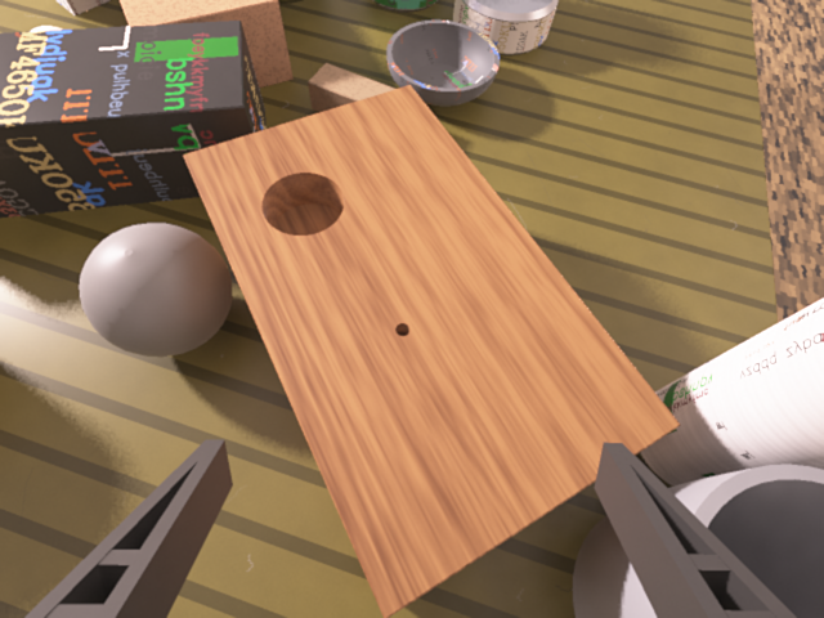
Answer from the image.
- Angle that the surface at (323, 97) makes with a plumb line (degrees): 0
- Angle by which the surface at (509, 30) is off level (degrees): 90
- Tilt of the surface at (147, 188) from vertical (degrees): 0
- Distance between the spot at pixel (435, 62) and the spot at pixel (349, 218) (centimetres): 24.3
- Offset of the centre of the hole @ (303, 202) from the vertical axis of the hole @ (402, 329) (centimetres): 7.5
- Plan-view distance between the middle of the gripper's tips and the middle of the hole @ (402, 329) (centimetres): 5.8
